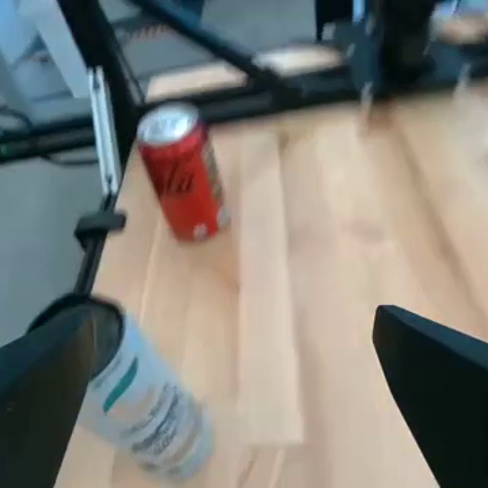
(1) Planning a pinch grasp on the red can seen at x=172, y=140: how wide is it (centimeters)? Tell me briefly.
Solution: Roughly 5.9 cm.
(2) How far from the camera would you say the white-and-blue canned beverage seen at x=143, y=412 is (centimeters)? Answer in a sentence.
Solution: I'd estimate 22.7 cm.
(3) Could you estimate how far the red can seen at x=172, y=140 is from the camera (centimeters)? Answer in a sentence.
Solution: It's about 36.9 cm away.
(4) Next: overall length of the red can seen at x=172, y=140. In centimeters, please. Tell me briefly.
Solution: About 13.3 cm.
